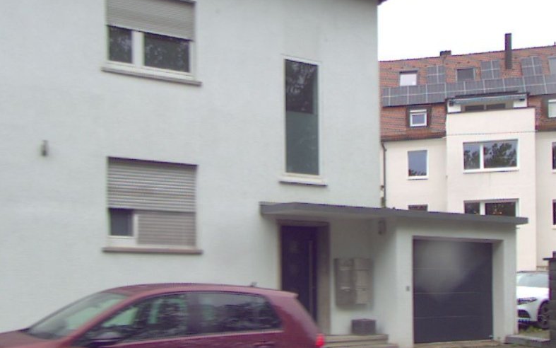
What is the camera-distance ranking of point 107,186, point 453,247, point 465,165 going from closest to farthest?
1. point 107,186
2. point 453,247
3. point 465,165

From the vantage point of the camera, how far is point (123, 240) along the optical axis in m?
12.1

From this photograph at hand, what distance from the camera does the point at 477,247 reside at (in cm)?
1618

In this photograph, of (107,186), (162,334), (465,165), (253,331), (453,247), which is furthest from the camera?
(465,165)

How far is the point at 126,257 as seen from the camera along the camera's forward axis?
12.0 m

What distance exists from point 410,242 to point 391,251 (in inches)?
33.4

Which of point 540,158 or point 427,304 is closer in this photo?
point 427,304

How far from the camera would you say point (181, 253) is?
41.1 feet

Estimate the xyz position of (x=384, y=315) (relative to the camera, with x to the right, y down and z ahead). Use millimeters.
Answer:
(2201, 2805, 14323)

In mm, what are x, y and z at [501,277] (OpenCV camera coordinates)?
(5041, 2259, 15971)

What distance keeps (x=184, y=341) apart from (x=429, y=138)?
3648cm

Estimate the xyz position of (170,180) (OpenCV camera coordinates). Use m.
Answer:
(-1.97, 0.12, 12.68)

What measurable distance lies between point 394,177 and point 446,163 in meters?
3.27

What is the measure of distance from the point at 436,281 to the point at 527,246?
24.8 metres

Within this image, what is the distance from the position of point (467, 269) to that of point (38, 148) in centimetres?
963

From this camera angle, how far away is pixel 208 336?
6.44 m

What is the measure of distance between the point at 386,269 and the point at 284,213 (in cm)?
243

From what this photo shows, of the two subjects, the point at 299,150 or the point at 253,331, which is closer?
the point at 253,331

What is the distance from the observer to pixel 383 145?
41825mm

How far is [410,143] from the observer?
4155cm

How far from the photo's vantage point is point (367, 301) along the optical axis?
1472cm

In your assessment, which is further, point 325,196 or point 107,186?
point 325,196

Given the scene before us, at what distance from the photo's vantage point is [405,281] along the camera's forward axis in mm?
14322
